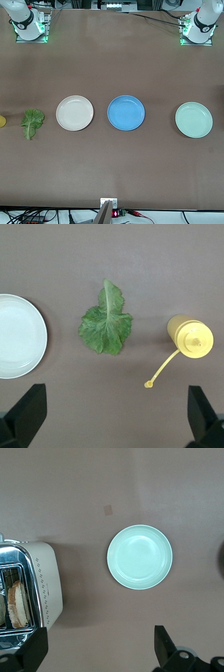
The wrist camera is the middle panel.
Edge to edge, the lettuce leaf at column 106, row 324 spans 4.4 inches.
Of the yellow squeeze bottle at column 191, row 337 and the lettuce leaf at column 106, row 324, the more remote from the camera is the lettuce leaf.
